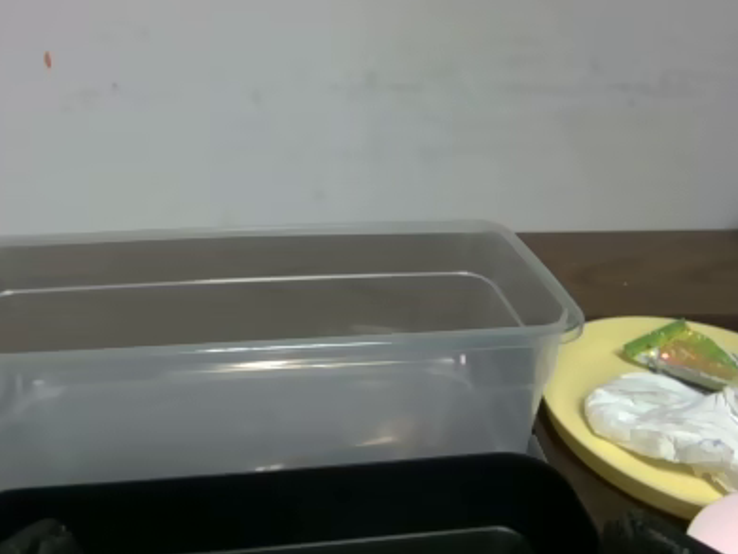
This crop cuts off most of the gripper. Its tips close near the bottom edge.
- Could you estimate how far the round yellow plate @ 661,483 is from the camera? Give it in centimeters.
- Roughly 32.4 cm.
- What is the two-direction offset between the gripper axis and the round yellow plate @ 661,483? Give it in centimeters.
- It's 17.3 cm right and 14.2 cm down.
